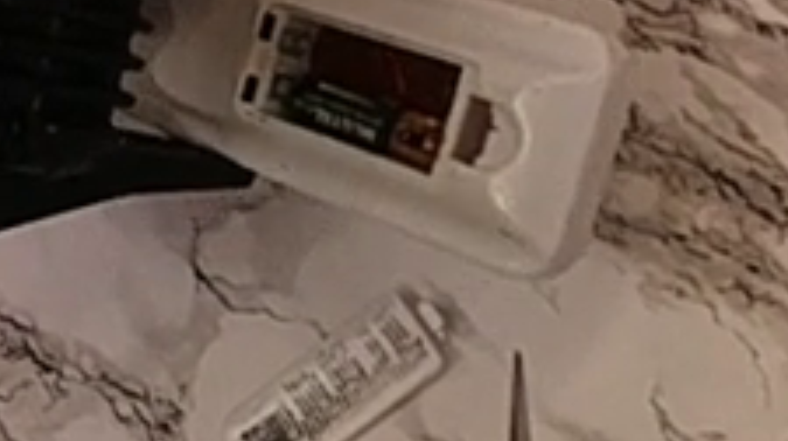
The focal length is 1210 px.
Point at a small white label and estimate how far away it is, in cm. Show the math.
Location: (383, 358)
Endpoints: (316, 355), (369, 424)
Apparent size = sqrt((369 - 316)^2 + (424 - 355)^2) = 87 px
Physical size: about 2.2 cm
Distance from the camera = focal length * physical size / apparent size = 1210 * 2.2 / 87 = 30.6 cm
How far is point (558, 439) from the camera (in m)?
0.284
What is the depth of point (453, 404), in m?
0.290
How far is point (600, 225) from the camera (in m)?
0.300
